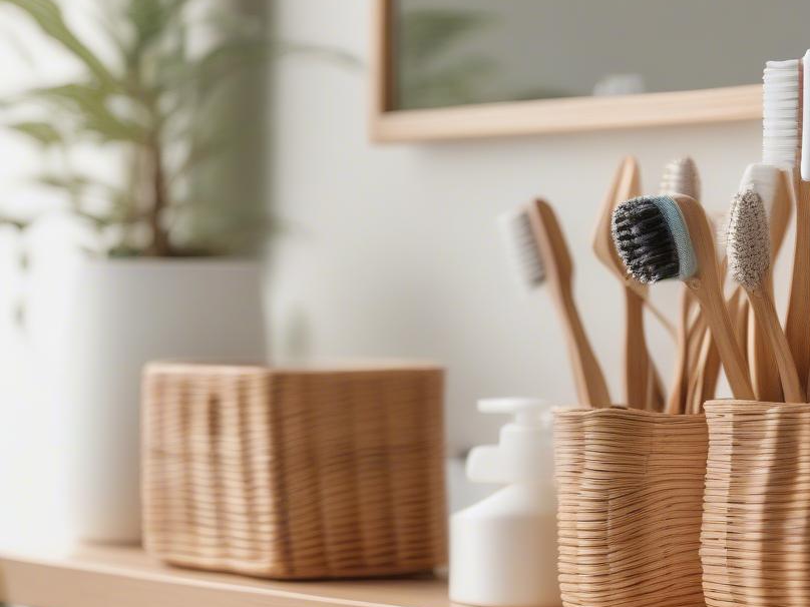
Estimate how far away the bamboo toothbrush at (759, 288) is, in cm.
117.6
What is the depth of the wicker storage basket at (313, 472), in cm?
137.2
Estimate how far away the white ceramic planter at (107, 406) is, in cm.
148.9
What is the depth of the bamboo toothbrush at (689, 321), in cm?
128.0
